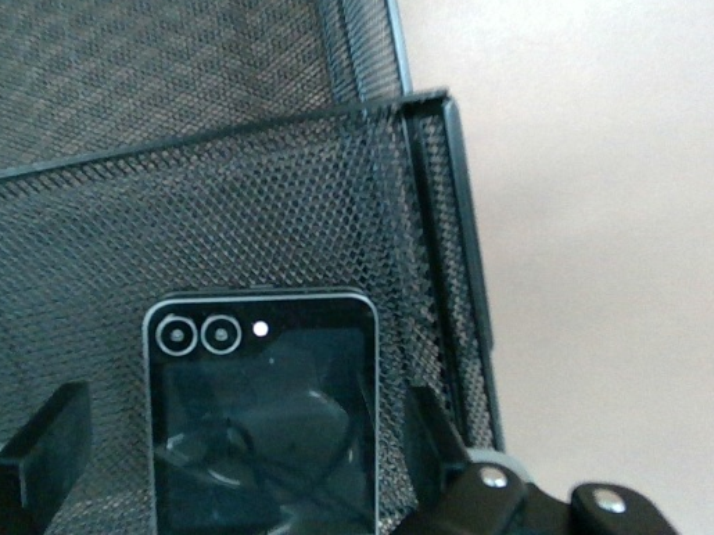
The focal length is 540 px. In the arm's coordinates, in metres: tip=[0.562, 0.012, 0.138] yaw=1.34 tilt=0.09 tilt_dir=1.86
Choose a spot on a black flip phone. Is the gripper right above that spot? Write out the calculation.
Black flip phone: at (261, 417)
Going straight down, the gripper lands at: (252, 395)
Offset right in the picture ≈ 0.003 m
Offset up in the picture ≈ -0.008 m
Picture right, in the arm's axes = (cos(yaw), sin(yaw)) = (cos(1.34), sin(1.34)) = (0.229, 0.973)
Picture up, in the arm's axes = (-sin(yaw), cos(yaw)) = (-0.973, 0.229)
Move = offset right * picture right + offset up * picture up = 0.003 * (0.229, 0.973) + (-0.008) * (-0.973, 0.229) = (0.008, 0.001) m
Goal = tip + move = (0.562, 0.012) + (0.008, 0.001) = (0.570, 0.013) m
Distance to move = sqrt(0.008^2 + 0.001^2) = 0.008 m
Lined up (within 0.02 m)? 0.008 < 0.02, so yes
